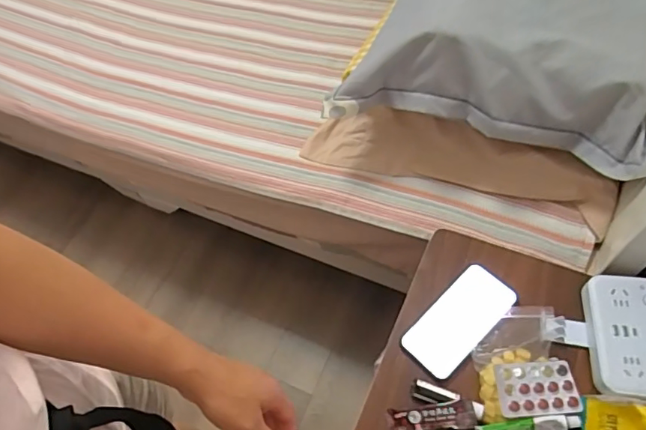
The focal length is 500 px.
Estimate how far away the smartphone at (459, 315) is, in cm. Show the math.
Edge pixels: (497, 278), (418, 364)
True size across the line of sight ≈ 14.8 cm
Size in the image = sqrt((497 - 418)^2 + (364 - 278)^2) = 117 px
Depth = focal length * true size / size in the image = 500 * 14.8 / 117 = 63.2 cm
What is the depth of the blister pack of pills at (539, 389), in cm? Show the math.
Edge pixels: (497, 392), (576, 385)
True size across the line of sight ≈ 8.9 cm
Size in the image = sqrt((576 - 497)^2 + (392 - 385)^2) = 79 px
Depth = focal length * true size / size in the image = 500 * 8.9 / 79 = 56.3 cm
